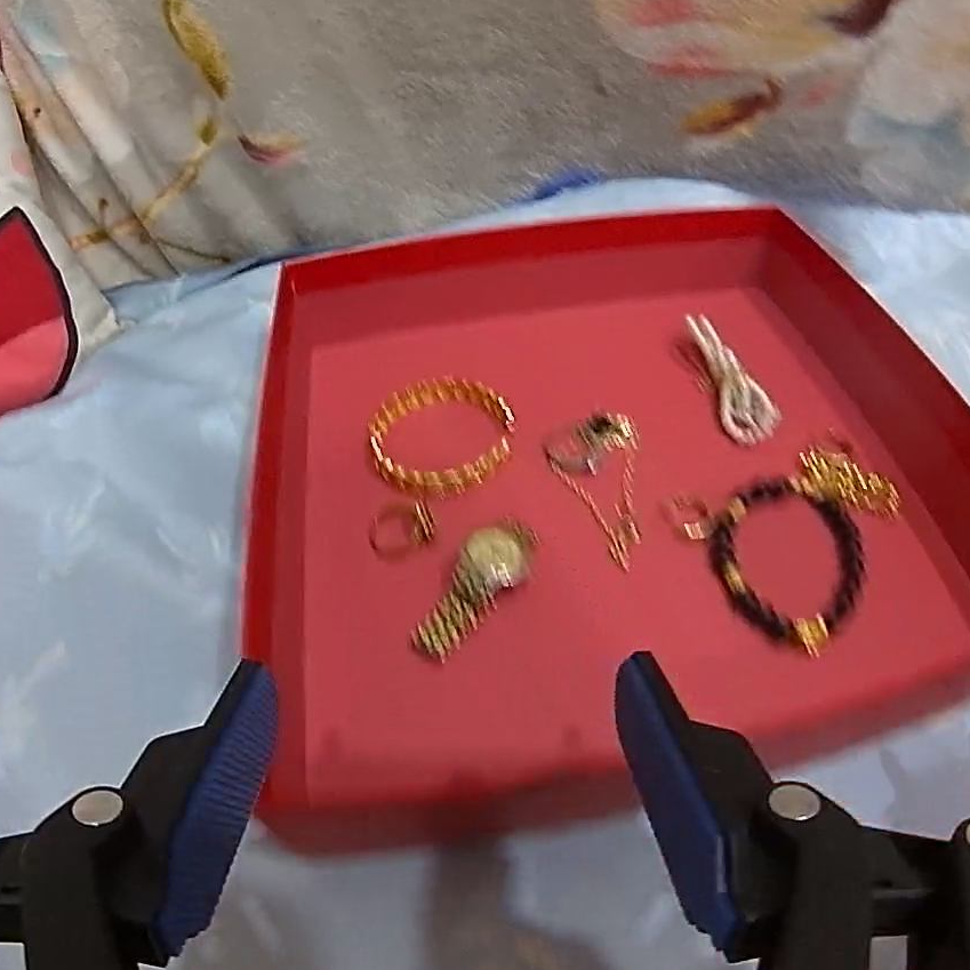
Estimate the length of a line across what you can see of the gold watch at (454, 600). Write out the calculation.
Actual size: about 5.2 cm
Edges: (412, 643), (527, 528)
Size in the image = sqrt((527 - 412)^2 + (643 - 528)^2) = 163 px
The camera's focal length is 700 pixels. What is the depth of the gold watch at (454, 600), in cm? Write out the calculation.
Depth = focal length * actual size / size in the image = 700 * 5.2 / 163 = 22.3 cm
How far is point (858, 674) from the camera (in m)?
0.188
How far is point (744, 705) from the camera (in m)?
0.188
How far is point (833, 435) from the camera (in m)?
0.256
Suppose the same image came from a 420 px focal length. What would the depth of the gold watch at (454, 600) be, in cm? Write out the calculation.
Depth = focal length * actual size / size in the image = 420 * 5.2 / 163 = 13.4 cm
